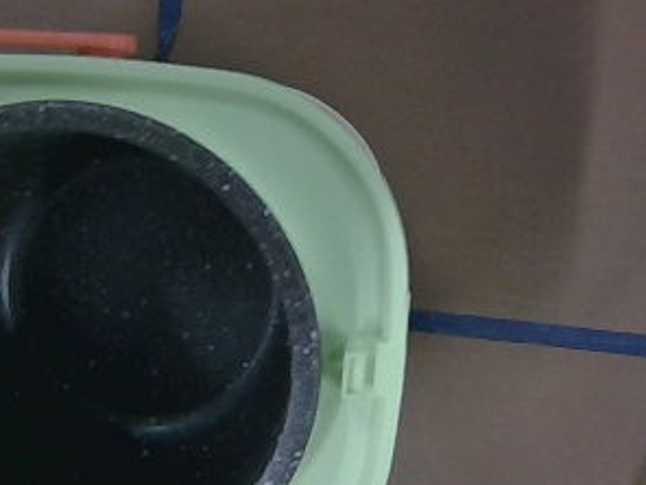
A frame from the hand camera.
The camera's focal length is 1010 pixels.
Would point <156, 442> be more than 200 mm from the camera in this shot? yes
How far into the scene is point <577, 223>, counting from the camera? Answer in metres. It's about 0.437 m away.
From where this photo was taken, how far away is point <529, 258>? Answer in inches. Maybe 17.4 in.
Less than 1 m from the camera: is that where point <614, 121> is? yes
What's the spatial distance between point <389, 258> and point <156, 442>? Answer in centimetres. Approximately 14.7 cm.
